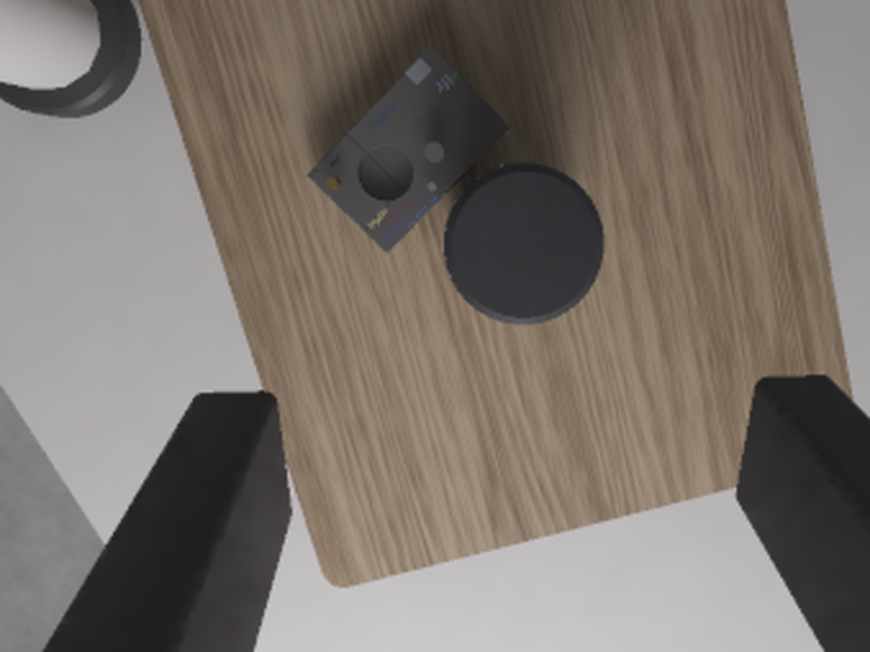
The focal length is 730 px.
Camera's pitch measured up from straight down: 10°
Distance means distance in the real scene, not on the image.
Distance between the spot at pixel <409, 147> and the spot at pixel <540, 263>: 4.7 inches
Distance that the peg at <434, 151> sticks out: 0.5 inches
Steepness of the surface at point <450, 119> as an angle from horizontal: 0°
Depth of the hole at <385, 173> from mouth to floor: 0.3 inches
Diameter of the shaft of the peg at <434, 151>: 0.4 inches
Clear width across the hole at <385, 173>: 1.2 inches
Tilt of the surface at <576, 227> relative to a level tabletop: 0°
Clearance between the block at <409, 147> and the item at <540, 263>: 0.2 inches
